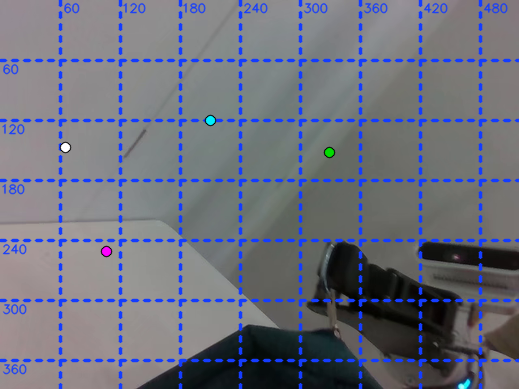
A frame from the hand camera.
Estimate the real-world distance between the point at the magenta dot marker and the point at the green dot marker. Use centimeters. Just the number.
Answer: 101.2
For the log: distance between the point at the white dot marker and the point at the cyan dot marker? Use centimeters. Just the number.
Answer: 25.1
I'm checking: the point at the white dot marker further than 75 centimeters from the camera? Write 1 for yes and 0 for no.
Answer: 0
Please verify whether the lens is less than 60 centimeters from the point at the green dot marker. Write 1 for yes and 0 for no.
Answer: 0
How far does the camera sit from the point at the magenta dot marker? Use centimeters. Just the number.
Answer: 60.4
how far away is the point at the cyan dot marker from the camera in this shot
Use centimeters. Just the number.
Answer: 69.3
